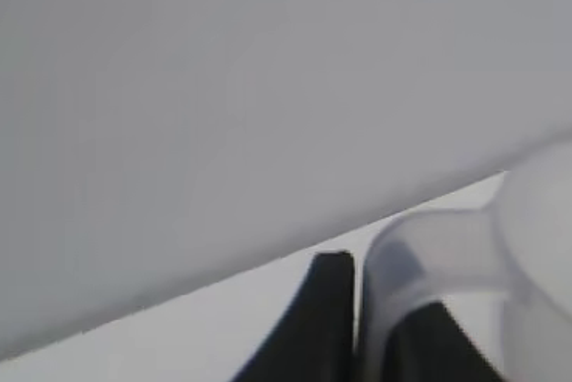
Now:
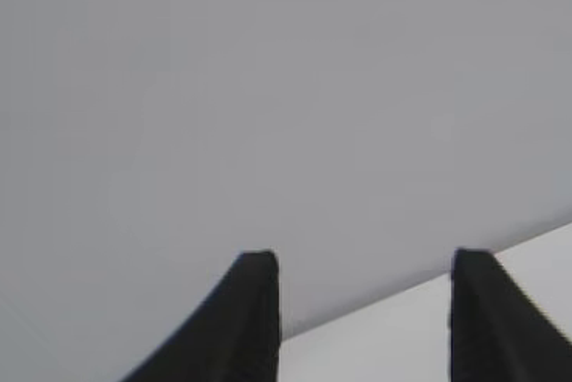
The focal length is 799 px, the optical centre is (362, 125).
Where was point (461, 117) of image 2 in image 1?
[38, 117]
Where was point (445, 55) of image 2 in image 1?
[10, 19]
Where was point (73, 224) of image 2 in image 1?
out of view
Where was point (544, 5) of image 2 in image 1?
out of view
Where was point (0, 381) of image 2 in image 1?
out of view
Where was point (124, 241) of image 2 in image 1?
out of view
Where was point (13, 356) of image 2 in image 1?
out of view
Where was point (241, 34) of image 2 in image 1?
out of view
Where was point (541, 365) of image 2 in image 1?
on the gripper
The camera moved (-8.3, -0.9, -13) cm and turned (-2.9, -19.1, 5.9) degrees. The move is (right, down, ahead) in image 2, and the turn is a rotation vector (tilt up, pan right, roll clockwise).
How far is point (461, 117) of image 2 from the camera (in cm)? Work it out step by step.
Same point in image 1: (38, 117)
Lens distortion: small
With the camera's turn undone = (38, 117) rotated by (2.9, 19.1, -5.9) degrees = (319, 96)
Disparity in x = 319 - 461 = -142 px
Pixels from centre = 319 - 362 = -43 px
Depth = (focal length · move right - pixels from centre · move ahead) / disparity = (799 · (-8.3) - (-43) · (-13)) / (-142) = (-6631.7 - 559) / (-142) = -7190.7 / (-142) = 50.6 cm
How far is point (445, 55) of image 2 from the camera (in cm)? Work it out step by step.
Same point in image 1: (10, 19)
Lens distortion: small
With the camera's turn undone = (10, 19) rotated by (2.9, 19.1, -5.9) degrees = (285, 9)
Disparity in x = 285 - 445 = -160 px
Pixels from centre = 285 - 362 = -77 px
Depth = (focal length · move right - pixels from centre · move ahead) / disparity = (799 · (-8.3) - (-77) · (-13)) / (-160) = (-6631.7 - 1001) / (-160) = -7632.7 / (-160) = 47.7 cm
